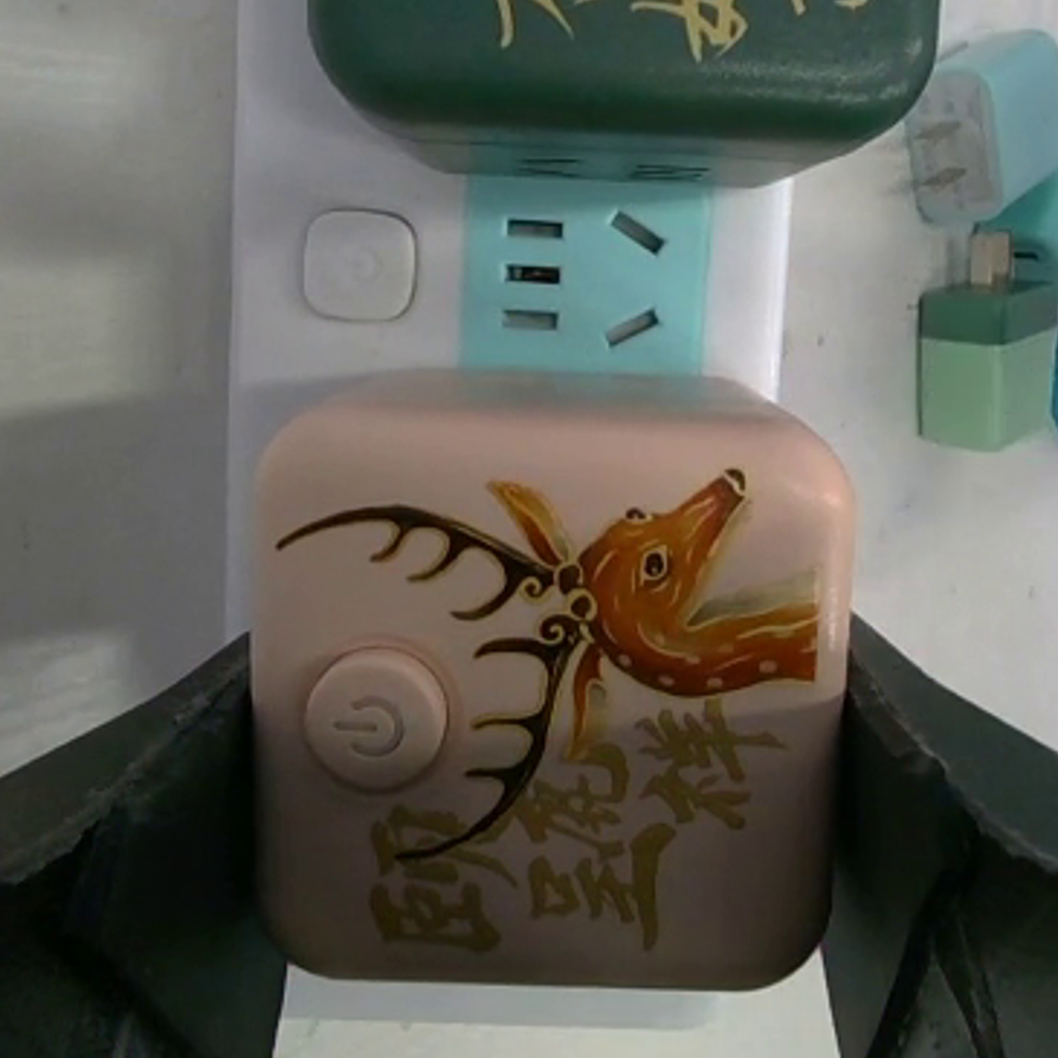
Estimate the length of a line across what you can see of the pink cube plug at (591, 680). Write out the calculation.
Actual size ≈ 5.3 cm
Edge pixels: (254, 670), (843, 688)
Size in the image = √((843 - 254)² + (688 - 670)²) = 589 px
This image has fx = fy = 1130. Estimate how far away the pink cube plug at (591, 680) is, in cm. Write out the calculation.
Distance = focal length × actual size / size in the image = 1130 × 5.3 / 589 = 10.2 cm
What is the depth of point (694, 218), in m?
0.15
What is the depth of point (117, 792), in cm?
7.8
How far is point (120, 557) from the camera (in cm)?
16.8
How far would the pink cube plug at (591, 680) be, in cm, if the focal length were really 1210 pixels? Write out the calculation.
Distance = focal length × actual size / size in the image = 1210 × 5.3 / 589 = 10.9 cm
